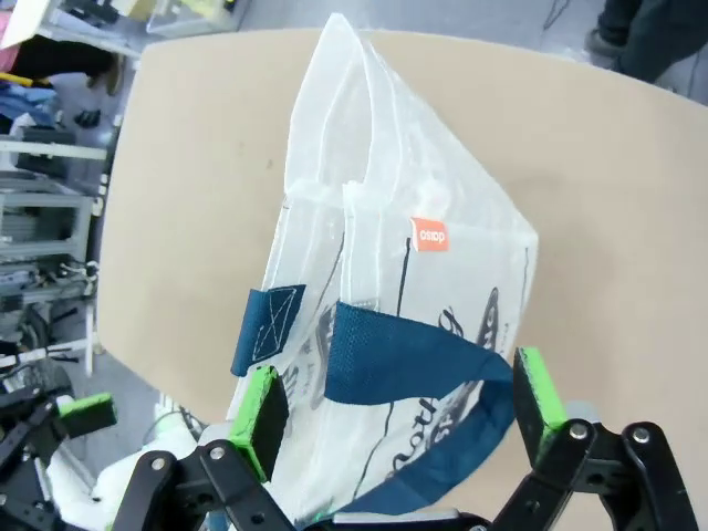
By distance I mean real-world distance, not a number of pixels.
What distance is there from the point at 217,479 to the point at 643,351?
422mm

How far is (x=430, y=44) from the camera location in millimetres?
409

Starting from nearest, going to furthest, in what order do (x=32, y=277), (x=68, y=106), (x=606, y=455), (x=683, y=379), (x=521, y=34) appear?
(x=606, y=455), (x=683, y=379), (x=521, y=34), (x=32, y=277), (x=68, y=106)

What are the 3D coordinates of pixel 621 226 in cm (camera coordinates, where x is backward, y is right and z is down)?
(-34.4, 27.1, -4.8)

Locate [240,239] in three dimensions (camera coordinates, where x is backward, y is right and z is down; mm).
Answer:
(-526, -154, -46)

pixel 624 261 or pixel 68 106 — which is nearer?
pixel 624 261

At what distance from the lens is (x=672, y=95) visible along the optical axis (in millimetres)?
304

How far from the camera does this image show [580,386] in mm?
368

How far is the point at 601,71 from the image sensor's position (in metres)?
0.34

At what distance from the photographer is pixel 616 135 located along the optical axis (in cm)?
33.8

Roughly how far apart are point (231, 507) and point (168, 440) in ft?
2.85

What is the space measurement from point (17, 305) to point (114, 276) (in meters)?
1.84

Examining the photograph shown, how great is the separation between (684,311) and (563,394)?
16.2 centimetres

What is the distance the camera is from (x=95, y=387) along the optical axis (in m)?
2.25

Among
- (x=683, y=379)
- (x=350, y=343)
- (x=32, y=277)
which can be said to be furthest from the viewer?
(x=32, y=277)

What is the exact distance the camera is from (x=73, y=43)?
184.8cm

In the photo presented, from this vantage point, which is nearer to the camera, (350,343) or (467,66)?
(350,343)

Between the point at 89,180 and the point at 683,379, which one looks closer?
the point at 683,379

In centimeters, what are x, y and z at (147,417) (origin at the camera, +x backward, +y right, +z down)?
(-200.0, -119.2, 83.1)

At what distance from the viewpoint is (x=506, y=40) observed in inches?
45.35

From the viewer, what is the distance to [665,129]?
0.31m

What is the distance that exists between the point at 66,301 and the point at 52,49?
169.8cm

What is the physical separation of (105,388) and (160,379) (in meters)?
2.10
